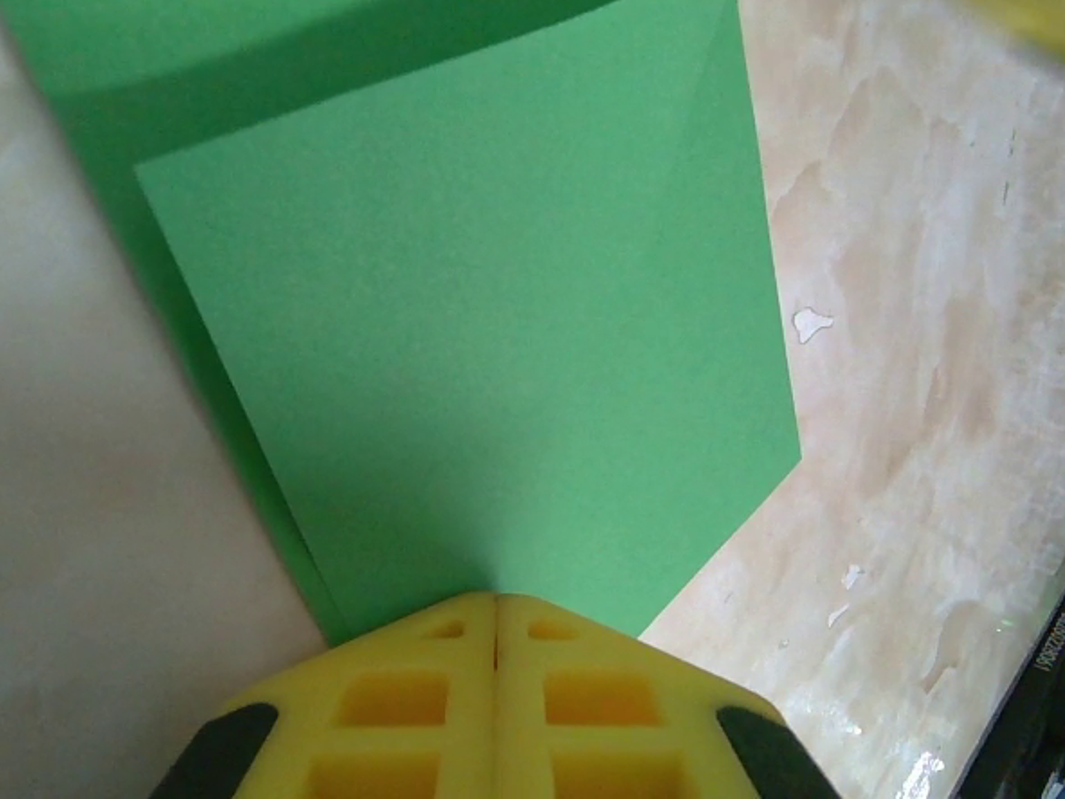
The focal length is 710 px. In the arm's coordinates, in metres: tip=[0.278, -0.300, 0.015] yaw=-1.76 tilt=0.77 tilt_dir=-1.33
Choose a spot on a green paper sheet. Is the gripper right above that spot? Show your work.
Green paper sheet: at (426, 186)
Spot straight below the gripper: (484, 625)
Gap right in the picture ≈ -0.011 m
Gap up in the picture ≈ 0.056 m
Picture right, in the arm's axes = (cos(yaw), sin(yaw)) = (cos(-1.76), sin(-1.76)) = (-0.188, -0.982)
Picture up, in the arm's axes = (-sin(yaw), cos(yaw)) = (0.982, -0.188)
Move = gap right * picture right + gap up * picture up = -0.011 * (-0.188, -0.982) + 0.056 * (0.982, -0.188) = (0.057, 0.000) m
New position = tip + move = (0.278, -0.300) + (0.057, 0.000) = (0.335, -0.300) m
Length of the move = sqrt(0.057^2 + 0.000^2) = 0.057 m
Lined up (within 0.02 m)? 0.057 >= 0.02, so no
